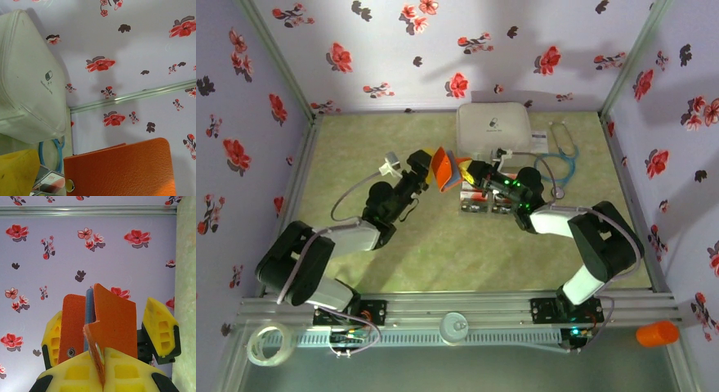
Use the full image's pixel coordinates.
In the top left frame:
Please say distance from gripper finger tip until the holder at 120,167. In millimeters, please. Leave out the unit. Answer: 11
